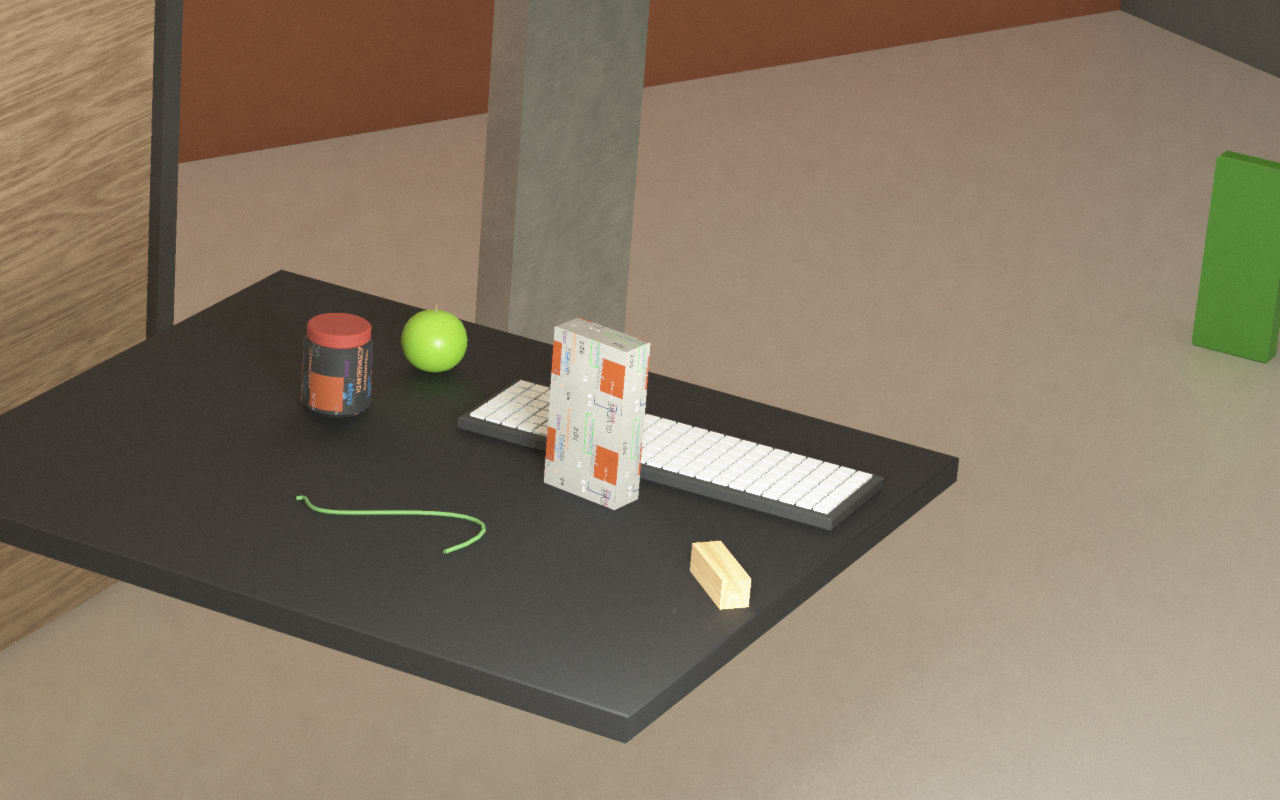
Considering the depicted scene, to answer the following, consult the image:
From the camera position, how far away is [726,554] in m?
3.954

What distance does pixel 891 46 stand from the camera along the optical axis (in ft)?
26.002

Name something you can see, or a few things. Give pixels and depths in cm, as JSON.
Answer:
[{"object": "box", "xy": [596, 413], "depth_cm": 408.1}, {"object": "keyboard", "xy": [698, 461], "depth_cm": 418.9}]

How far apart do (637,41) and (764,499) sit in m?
1.534

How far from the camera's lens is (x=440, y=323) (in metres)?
4.368

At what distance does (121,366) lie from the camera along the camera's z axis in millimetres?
4351

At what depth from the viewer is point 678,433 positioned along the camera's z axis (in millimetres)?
4252

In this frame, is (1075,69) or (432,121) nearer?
(432,121)

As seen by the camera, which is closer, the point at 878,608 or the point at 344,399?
the point at 344,399

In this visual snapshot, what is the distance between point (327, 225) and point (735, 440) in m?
2.655

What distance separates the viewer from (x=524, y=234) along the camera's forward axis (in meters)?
5.374

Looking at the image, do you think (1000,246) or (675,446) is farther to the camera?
(1000,246)

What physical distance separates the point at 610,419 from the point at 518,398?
0.256 metres

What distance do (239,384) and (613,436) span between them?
478mm

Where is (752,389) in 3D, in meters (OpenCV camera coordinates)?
(0.175, -0.016, 6.284)

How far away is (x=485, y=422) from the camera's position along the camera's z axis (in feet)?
13.941

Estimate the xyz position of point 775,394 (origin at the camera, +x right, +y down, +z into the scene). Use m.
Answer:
(0.210, -0.009, 6.272)

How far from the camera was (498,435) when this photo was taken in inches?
167.01
